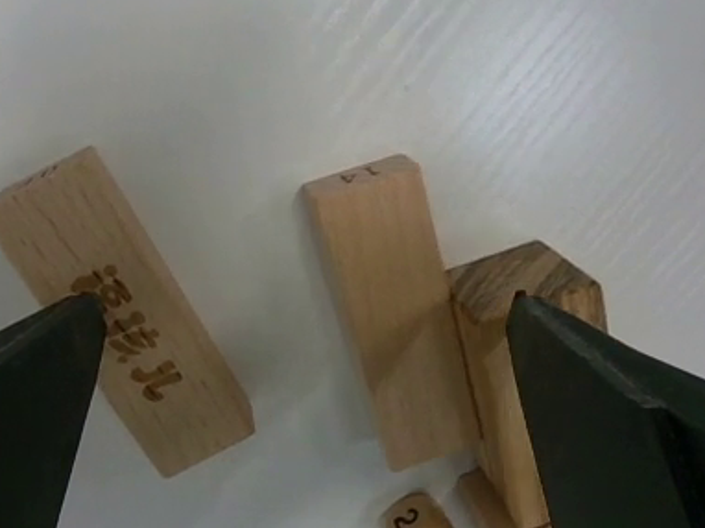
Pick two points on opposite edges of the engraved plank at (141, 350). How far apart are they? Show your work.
Actual size ≈ 7.5 cm
Opposite edges: (33, 175), (208, 459)
Apparent size = √((208 - 33)² + (459 - 175)²) = 334 px
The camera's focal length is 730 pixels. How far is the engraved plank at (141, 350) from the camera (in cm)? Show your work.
Depth = focal length · actual size / apparent size = 730 · 7.5 / 334 = 16.4 cm
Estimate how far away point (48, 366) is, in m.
0.124
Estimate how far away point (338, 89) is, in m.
0.161
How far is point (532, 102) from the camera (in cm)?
17.1
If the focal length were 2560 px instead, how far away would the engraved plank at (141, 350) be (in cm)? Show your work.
Depth = focal length · actual size / apparent size = 2560 · 7.5 / 334 = 57.5 cm
